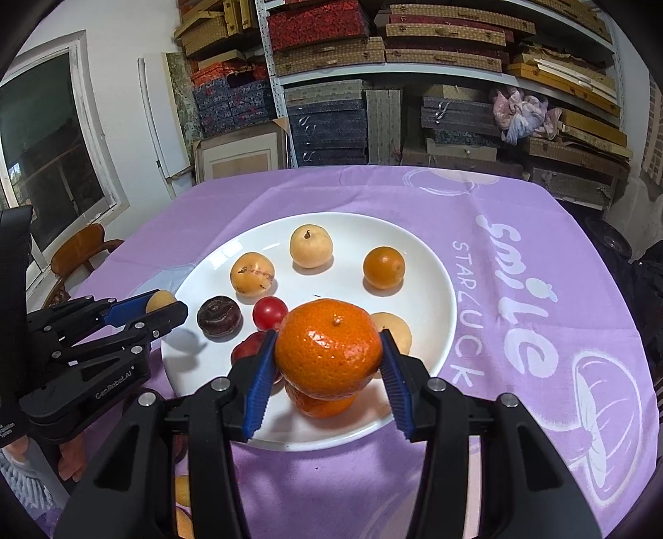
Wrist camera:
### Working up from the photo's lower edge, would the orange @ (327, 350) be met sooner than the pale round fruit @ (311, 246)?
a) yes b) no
a

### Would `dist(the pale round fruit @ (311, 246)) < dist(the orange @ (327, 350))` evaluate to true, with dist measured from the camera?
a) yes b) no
b

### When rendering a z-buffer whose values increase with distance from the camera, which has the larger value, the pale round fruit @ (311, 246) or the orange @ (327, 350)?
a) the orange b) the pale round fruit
b

